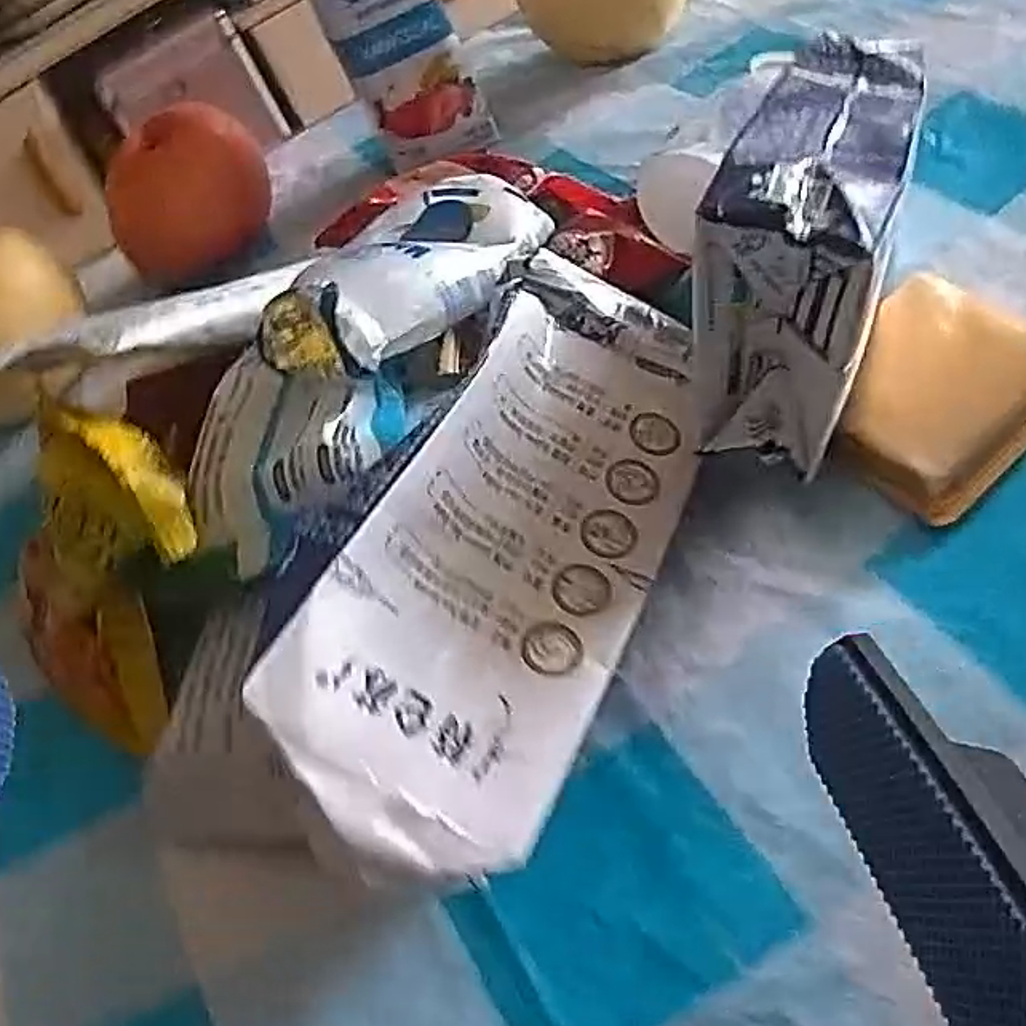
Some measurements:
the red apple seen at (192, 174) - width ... 7.4 cm.
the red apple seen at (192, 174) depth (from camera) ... 40.4 cm.
